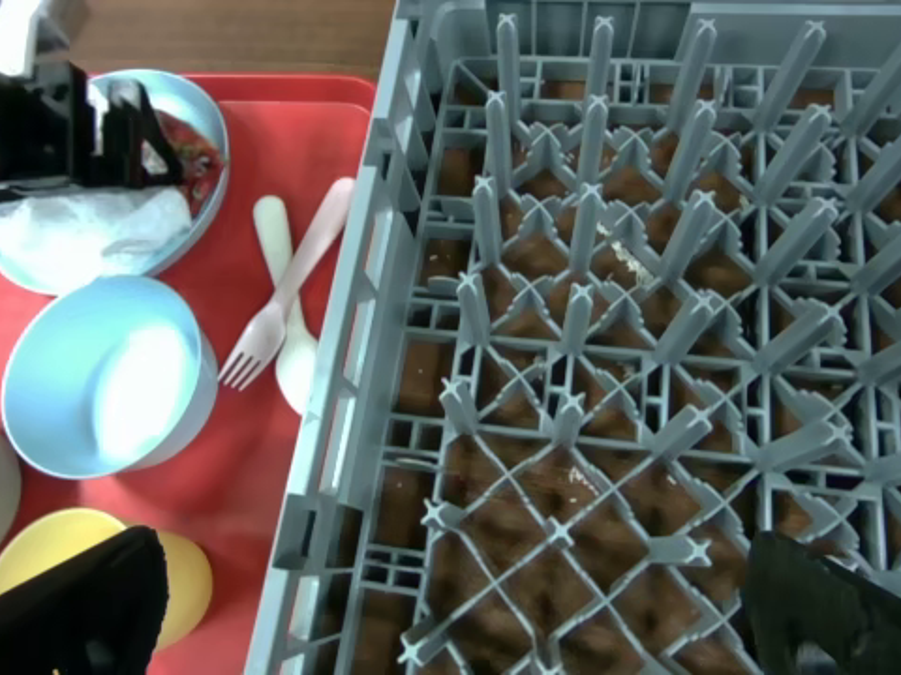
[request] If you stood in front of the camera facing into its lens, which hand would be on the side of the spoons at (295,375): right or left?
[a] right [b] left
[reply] [a] right
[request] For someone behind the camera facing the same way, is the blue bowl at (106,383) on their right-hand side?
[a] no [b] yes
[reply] [a] no
